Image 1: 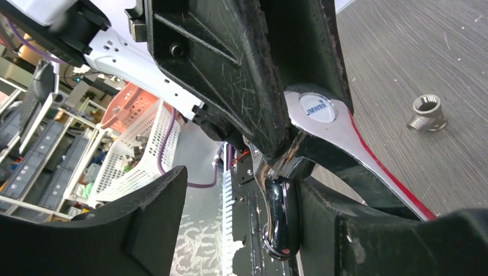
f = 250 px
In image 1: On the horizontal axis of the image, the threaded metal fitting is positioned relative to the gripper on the right.
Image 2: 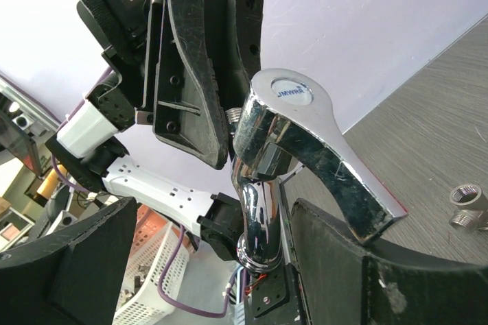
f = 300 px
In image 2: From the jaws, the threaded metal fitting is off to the right as seen in the photo.
